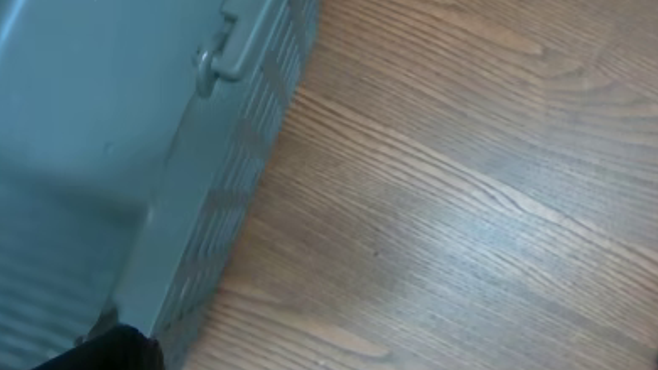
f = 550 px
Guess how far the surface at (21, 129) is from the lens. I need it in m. Around 0.467 m.
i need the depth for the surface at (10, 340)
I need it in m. Around 0.456 m.
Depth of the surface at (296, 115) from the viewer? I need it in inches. Around 18.1 in.
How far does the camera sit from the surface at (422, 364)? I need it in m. Around 0.437 m.
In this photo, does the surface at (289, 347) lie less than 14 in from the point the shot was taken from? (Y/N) N.
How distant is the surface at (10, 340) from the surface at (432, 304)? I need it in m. Around 0.321 m.
